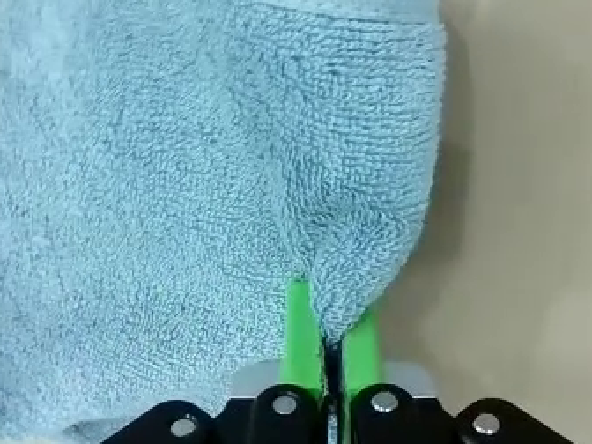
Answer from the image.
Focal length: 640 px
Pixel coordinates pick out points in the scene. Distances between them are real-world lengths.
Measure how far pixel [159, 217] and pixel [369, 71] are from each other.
~0.071 m
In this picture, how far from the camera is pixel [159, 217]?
~0.170 m
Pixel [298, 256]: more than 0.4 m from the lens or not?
no
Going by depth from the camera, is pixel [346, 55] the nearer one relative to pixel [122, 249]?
yes
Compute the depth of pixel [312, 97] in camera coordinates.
~0.141 m
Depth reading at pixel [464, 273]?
~0.162 m
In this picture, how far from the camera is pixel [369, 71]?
~0.134 m
